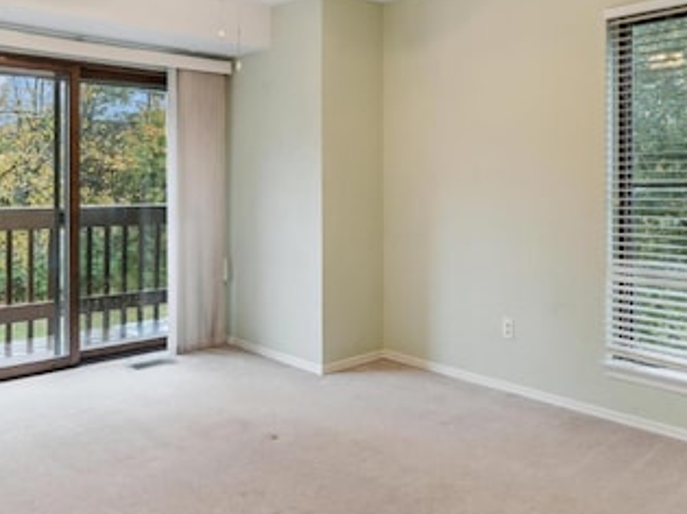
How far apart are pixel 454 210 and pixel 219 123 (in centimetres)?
191

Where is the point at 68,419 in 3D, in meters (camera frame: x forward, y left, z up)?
(3.57, 1.39, -0.80)

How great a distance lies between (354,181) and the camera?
436cm

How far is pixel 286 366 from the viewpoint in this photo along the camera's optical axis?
14.7 feet

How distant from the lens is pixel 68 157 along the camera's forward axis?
4.34 metres

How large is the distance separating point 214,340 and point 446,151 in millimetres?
2217

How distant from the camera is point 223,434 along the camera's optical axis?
335 centimetres

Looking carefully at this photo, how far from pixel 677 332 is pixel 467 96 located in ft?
5.64

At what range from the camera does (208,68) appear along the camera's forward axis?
183 inches

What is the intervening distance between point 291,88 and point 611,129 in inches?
81.4

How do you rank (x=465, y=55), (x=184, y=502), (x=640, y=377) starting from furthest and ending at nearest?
(x=465, y=55) > (x=640, y=377) > (x=184, y=502)

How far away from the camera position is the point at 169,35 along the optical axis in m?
4.09

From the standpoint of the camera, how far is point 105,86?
14.7 feet

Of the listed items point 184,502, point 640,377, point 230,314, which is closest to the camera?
point 184,502

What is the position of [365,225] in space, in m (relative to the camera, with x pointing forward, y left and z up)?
(4.45, -0.15, 0.22)

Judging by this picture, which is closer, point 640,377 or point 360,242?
point 640,377

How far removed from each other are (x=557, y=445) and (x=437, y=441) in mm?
545

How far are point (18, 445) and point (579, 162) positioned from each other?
9.94 feet

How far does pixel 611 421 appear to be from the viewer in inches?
134

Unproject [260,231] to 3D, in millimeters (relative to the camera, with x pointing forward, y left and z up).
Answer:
(4740, 579, 192)

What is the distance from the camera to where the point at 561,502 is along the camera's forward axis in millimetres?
2631

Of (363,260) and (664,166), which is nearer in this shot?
(664,166)

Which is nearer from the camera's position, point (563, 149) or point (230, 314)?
point (563, 149)
